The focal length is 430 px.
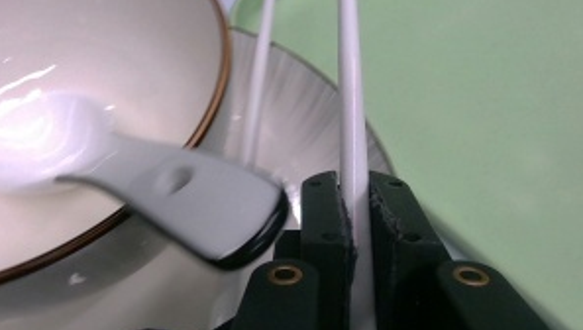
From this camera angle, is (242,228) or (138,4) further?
(138,4)

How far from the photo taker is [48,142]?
5.66 inches

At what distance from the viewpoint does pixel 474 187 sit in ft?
0.564

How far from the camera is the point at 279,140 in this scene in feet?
0.551

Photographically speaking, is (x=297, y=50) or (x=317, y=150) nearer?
(x=317, y=150)

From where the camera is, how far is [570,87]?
20.3 centimetres

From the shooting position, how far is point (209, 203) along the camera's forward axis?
0.067 meters

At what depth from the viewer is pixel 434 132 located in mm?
185

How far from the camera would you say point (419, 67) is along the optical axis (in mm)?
204

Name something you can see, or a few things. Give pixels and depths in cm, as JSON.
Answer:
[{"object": "white saucer", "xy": [311, 130], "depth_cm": 16.3}, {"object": "white spoon", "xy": [122, 167], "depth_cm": 8.5}, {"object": "green tray", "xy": [566, 122], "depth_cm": 19.2}]

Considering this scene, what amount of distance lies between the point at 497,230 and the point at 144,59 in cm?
14.4

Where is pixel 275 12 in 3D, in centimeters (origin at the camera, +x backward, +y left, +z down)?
(-21.8, 0.8, -7.7)

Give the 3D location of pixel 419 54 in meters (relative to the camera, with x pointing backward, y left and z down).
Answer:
(-0.209, -0.063, -0.055)

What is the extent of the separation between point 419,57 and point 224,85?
13.7 centimetres

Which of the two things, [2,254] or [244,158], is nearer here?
[2,254]

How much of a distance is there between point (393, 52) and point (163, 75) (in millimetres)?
117

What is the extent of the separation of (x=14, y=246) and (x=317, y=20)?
16.2cm

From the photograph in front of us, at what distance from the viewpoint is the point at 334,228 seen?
0.258ft
